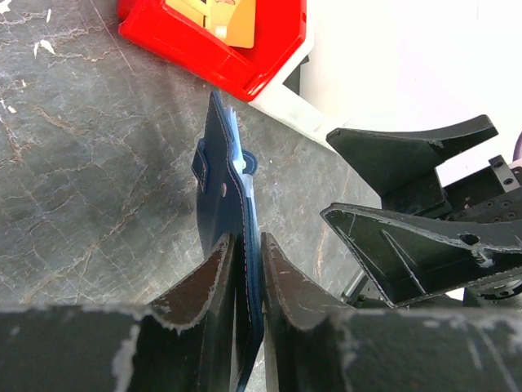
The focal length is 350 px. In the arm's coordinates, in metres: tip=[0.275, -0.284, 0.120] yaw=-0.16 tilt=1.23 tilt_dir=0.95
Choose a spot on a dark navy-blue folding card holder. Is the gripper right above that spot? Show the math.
Dark navy-blue folding card holder: pixel (222, 175)
Where the gripper would land: (107, 241)
Error right in the image ≈ 0.006 m
Error up in the image ≈ 0.031 m
Image right, in the arm's axes = (cos(yaw), sin(yaw)) = (cos(-0.16), sin(-0.16)) = (0.987, -0.159)
Image up, in the arm's axes = (-sin(yaw), cos(yaw)) = (0.159, 0.987)
Move = error right × image right + error up × image up = 0.006 × (0.987, -0.159) + 0.031 × (0.159, 0.987) = (0.011, 0.030) m
Goal = tip + move = (0.275, -0.284) + (0.011, 0.030) = (0.286, -0.254) m
Distance to move = √(0.011² + 0.030²) = 0.032 m
Lined up (within 0.02 m)? 0.032 ≥ 0.02, so no
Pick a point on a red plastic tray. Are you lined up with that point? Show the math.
Red plastic tray: pixel (227, 61)
Where the gripper would land: (107, 241)
Error right in the image ≈ 0.059 m
Error up in the image ≈ 0.127 m
Image right, in the arm's axes = (cos(yaw), sin(yaw)) = (cos(-0.16), sin(-0.16)) = (0.987, -0.159)
Image up, in the arm's axes = (-sin(yaw), cos(yaw)) = (0.159, 0.987)
Move = error right × image right + error up × image up = 0.059 × (0.987, -0.159) + 0.127 × (0.159, 0.987) = (0.078, 0.116) m
Goal = tip + move = (0.275, -0.284) + (0.078, 0.116) = (0.353, -0.168) m
Distance to move = √(0.078² + 0.116²) = 0.140 m
Lined up (within 0.02 m)? 0.140 ≥ 0.02, so no
